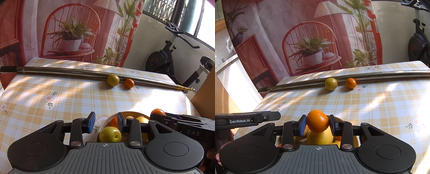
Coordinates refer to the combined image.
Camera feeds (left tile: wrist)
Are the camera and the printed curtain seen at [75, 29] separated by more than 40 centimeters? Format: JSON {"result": true}
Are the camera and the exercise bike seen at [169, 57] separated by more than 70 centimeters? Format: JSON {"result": true}
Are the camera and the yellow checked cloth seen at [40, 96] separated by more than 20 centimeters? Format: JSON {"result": true}
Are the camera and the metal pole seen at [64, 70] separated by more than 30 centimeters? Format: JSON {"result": true}
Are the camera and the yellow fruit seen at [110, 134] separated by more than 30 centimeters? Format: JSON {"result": false}
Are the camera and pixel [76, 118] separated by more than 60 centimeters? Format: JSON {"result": false}
